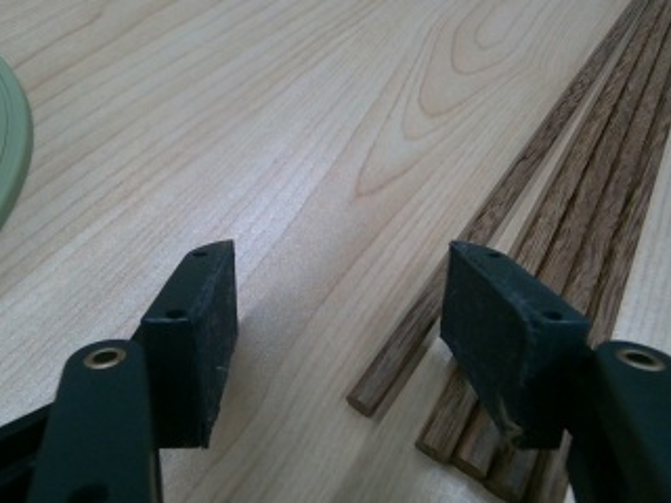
Looking through the camera, the surface at x=261, y=457 is about 9.5 cm away.
The surface at x=198, y=227 appears at a camera distance of 12.3 cm.
The surface at x=183, y=365 lies at roughly 6.6 cm from the camera.
Measured from the camera, the surface at x=19, y=244 is 11.3 cm away.
